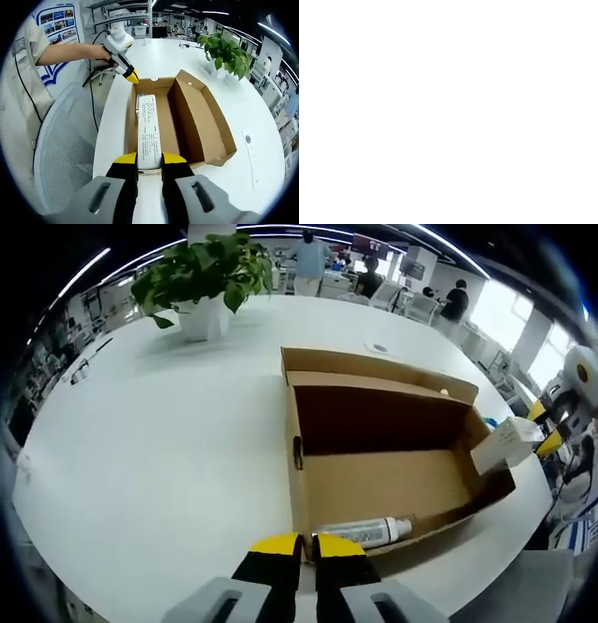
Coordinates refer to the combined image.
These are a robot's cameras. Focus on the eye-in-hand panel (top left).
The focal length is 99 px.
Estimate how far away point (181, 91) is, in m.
0.291
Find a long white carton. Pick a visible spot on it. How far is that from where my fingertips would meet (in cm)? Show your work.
Where the fingertips would meet: at (158, 150), depth ≈ 12.8 cm
Long white carton: at (148, 135), depth ≈ 12.0 cm
Forward = object depth - fingertip depth = 12.0 - 12.8 = -0.8 cm
Right of the fingertips ≈ -1.3 cm
Down from the fingertips ≈ -2.4 cm
Distance = sqrt(forward^2 + right^2 + down^2) = sqrt((-0.8)^2 + (-1.3)^2 + (-2.4)^2) = 2.8 cm
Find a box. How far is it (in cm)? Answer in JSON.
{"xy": [187, 121], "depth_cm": 25.6}
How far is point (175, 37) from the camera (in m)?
3.982
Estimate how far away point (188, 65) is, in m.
0.600
